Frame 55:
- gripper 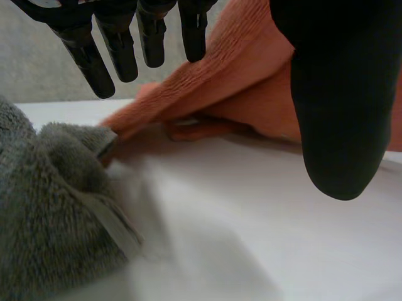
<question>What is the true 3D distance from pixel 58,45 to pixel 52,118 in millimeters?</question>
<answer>155 millimetres</answer>
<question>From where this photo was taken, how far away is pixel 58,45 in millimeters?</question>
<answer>483 millimetres</answer>
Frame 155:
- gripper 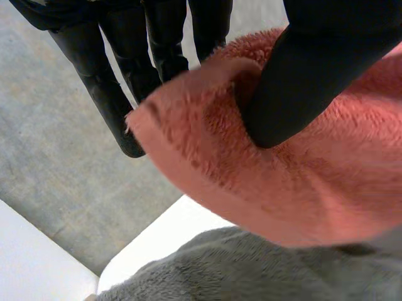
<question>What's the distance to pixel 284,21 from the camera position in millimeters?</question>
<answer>653 millimetres</answer>
